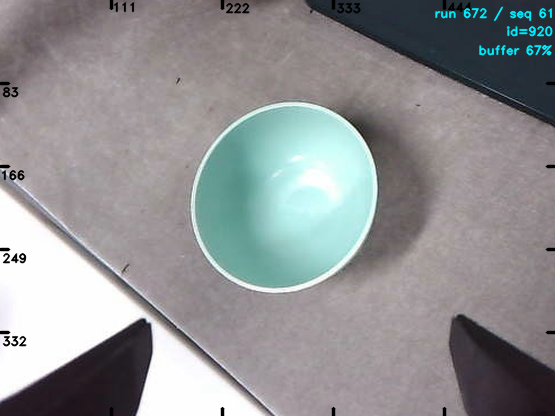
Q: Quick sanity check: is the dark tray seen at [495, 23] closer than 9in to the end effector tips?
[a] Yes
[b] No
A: [b]
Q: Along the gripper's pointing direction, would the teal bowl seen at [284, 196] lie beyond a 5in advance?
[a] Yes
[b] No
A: [a]
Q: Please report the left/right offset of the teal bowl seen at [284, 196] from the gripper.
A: 0.5in left
